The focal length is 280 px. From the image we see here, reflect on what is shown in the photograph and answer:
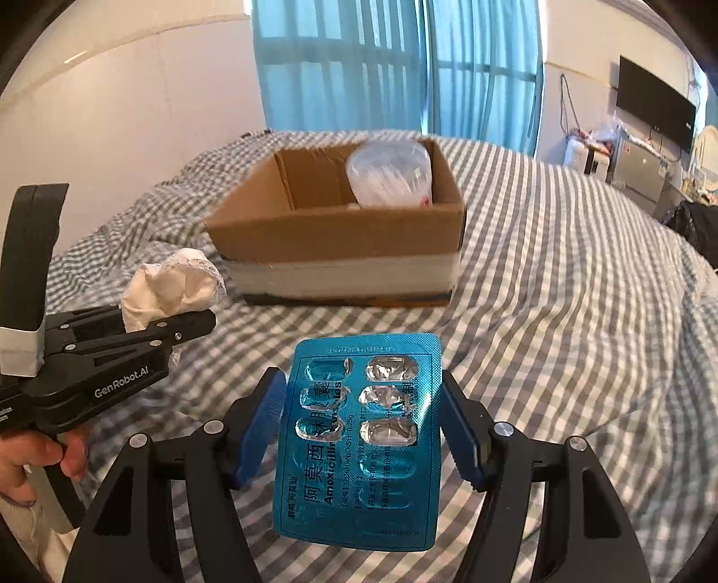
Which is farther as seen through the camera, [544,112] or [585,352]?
[544,112]

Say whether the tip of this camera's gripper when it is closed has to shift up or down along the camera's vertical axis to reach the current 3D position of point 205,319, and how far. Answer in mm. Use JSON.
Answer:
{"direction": "up", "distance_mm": 26}

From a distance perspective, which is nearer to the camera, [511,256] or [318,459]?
[318,459]

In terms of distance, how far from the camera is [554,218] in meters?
0.305

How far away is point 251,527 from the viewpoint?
5.10 inches

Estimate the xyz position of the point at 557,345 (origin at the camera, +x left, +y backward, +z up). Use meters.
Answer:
(-0.168, -0.188, -0.038)

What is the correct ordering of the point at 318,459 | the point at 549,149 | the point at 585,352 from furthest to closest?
the point at 549,149 → the point at 585,352 → the point at 318,459

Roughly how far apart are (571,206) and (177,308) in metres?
0.486

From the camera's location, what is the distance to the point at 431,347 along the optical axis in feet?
0.359

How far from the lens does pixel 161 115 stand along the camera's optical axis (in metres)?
0.467

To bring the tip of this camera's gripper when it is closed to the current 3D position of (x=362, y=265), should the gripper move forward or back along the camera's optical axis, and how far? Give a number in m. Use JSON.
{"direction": "forward", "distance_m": 0.091}

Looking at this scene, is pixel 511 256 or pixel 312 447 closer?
pixel 312 447

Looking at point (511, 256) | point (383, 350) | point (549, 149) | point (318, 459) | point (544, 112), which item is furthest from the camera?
point (549, 149)

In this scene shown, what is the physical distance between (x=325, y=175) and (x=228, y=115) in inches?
24.32

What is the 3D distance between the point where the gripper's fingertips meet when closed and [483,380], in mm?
111

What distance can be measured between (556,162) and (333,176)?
80.32 inches

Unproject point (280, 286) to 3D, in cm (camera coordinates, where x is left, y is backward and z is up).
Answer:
(7.1, -24.5, 1.4)

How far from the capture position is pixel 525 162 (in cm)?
43.4

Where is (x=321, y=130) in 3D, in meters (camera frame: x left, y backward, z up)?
(0.165, -1.070, 0.771)

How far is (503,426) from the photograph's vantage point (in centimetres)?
7.2

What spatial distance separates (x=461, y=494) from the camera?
12.7 cm

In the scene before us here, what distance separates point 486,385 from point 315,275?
0.163 meters

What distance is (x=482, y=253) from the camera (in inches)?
11.44

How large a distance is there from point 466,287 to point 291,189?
0.268 meters

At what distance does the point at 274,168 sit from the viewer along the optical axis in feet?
1.056

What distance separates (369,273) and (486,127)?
7.331 ft

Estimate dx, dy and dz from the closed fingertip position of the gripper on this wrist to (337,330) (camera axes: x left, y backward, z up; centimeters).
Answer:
(2.0, -12.2, 1.0)
